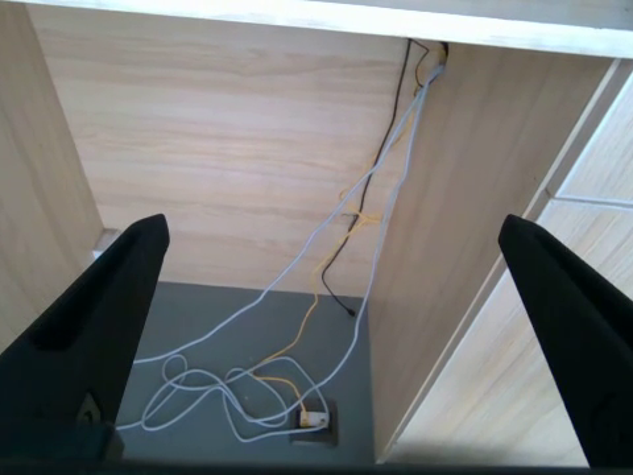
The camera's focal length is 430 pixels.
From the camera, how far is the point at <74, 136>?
Approx. 94.9 cm
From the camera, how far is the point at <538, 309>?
Approx. 13.8 cm
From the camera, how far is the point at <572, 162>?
Approx. 40.1 cm
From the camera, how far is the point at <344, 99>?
Approx. 86.5 cm
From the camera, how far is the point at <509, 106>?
Approx. 52.5 cm
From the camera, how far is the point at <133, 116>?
Approx. 91.2 cm
